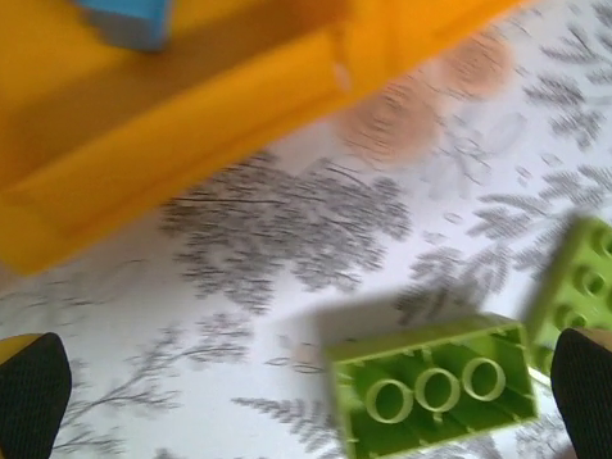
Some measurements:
Find the gripper displacement, left-right and up-down in the camera view, that aligns it with the lime green brick at <436, 383>.
Answer: Right: 42 millimeters and down: 58 millimeters
Given the gripper's current pointing direction, how far ahead of the fingertips is the lime green brick at <436, 383>?
Answer: 44 millimeters
